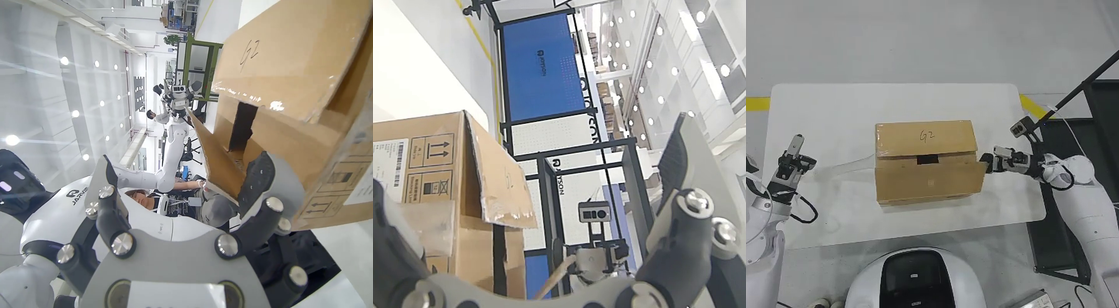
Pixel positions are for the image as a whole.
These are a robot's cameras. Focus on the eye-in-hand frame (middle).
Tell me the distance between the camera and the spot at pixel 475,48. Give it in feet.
9.7 ft
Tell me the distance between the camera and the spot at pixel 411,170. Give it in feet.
1.0 ft
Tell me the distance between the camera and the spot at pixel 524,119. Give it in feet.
11.6 ft
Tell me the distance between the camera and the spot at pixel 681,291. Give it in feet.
0.2 ft
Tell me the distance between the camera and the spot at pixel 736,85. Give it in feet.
16.5 ft
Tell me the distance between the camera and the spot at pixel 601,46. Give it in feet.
17.8 ft
